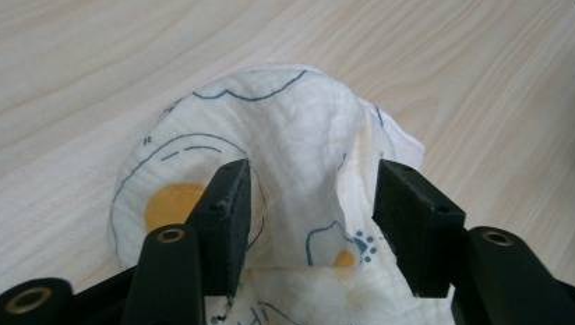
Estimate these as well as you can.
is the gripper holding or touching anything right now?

it looks like its open jaws are right over a white patterned cloth, but it doesn't seem to be gripping it.

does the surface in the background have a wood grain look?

yes, it has a pale wood grain.

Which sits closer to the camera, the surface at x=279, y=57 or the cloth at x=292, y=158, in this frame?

Pretty sure it's the cloth at x=292, y=158.

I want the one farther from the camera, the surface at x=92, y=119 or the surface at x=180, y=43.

The surface at x=180, y=43 is farther.

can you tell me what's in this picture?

a crumpled white cloth with blue line drawings and orange-yellow patches lies on a light wood-look surface, with two black gripper jaws in front of it.

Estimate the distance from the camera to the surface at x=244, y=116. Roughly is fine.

It's about 5 inches away.

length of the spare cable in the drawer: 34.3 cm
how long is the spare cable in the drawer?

34.3 cm

